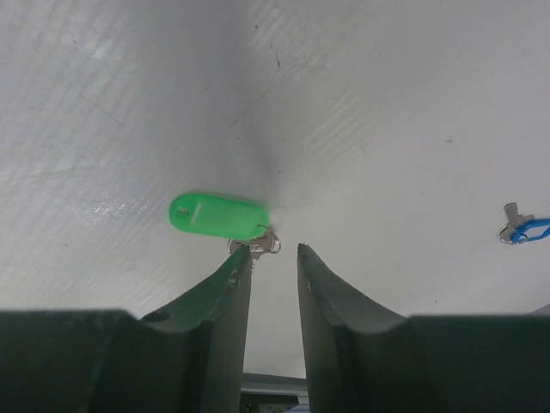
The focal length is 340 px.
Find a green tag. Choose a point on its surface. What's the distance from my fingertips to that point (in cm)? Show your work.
Where the fingertips would meet: pixel (272, 250), depth ≈ 14.9 cm
Green tag: pixel (204, 214), depth ≈ 15.1 cm
Forward = object depth - fingertip depth = 15.1 - 14.9 = 0.2 cm
Right of the fingertips ≈ -3.1 cm
Down from the fingertips ≈ -1.6 cm
Total distance = √(forward² + right² + down²) = √(0.2² + (-3.1)² + (-1.6)²) = 3.5 cm
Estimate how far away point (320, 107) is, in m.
0.131
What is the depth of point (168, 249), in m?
0.170
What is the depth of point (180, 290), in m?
0.199
